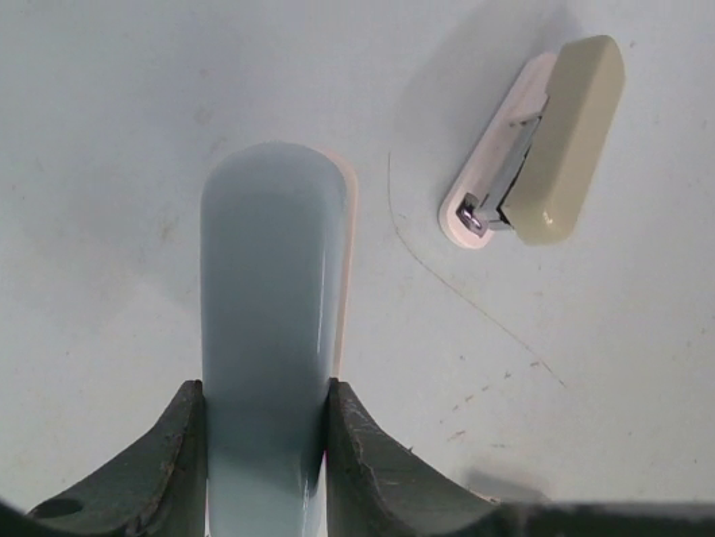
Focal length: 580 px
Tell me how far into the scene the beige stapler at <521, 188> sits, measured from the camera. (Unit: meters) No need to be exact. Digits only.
0.24
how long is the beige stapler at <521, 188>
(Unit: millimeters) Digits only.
94
